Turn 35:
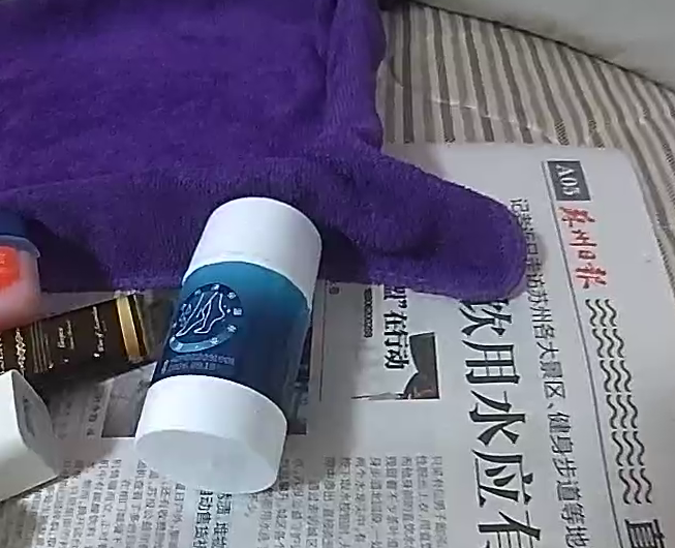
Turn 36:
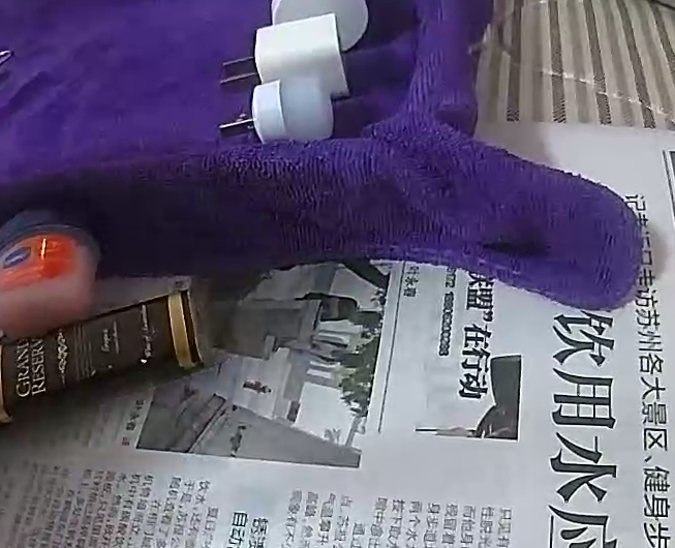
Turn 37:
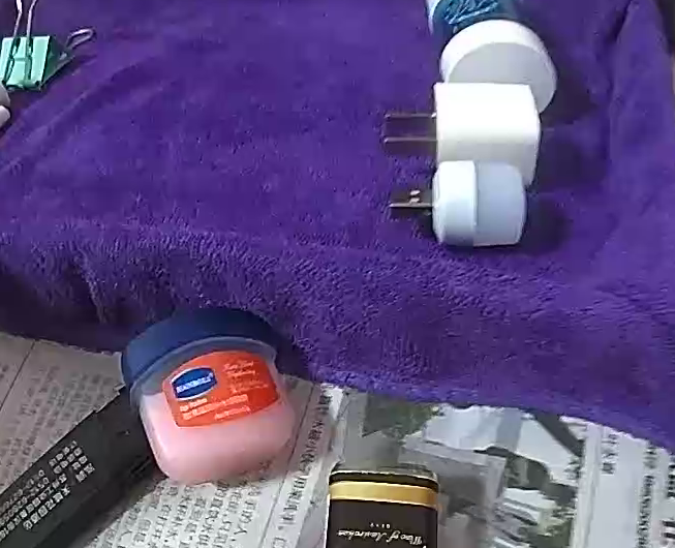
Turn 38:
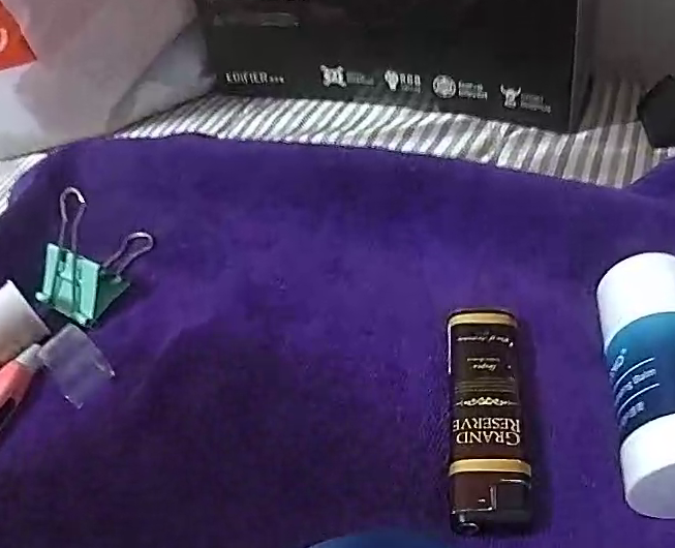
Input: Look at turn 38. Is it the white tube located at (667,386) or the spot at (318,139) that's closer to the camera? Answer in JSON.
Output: {"answer": "white tube located at (667,386)"}
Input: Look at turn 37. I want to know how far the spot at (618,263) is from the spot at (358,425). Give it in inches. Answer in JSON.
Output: {"answer_in": 2.9}
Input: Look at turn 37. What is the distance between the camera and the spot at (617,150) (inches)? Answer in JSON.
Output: {"answer_in": 7.1}
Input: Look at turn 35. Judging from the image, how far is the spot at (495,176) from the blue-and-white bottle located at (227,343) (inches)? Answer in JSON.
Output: {"answer_in": 5.0}
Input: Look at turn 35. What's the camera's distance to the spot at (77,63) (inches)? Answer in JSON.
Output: {"answer_in": 12.4}
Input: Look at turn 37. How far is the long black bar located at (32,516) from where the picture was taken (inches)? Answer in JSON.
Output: {"answer_in": 5.1}
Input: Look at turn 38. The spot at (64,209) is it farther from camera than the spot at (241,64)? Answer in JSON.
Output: {"answer": false}
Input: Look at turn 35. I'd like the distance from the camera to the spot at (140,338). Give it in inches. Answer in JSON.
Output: {"answer_in": 7.2}
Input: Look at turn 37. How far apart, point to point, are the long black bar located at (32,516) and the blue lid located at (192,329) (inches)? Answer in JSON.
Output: {"answer_in": 2.3}
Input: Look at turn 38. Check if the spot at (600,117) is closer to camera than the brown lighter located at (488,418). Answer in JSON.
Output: {"answer": false}
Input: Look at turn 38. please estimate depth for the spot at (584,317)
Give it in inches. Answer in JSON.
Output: {"answer_in": 8.2}
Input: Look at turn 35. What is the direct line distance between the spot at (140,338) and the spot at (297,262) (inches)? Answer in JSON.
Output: {"answer_in": 2.1}
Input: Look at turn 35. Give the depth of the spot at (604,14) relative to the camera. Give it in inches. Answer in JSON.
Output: {"answer_in": 10.8}
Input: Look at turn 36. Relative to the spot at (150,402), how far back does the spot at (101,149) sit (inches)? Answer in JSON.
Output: {"answer_in": 2.9}
